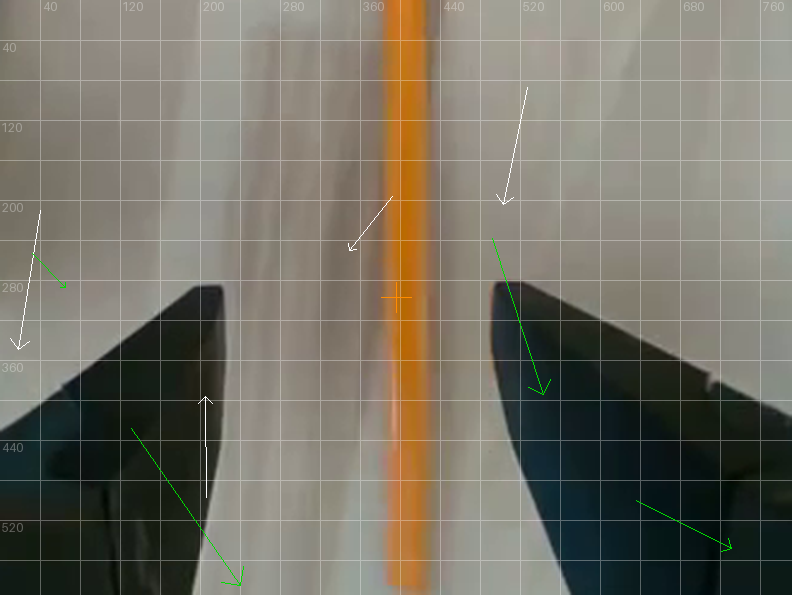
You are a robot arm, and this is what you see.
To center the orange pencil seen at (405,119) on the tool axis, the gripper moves 0.4 in to the right and 0.7 in up.
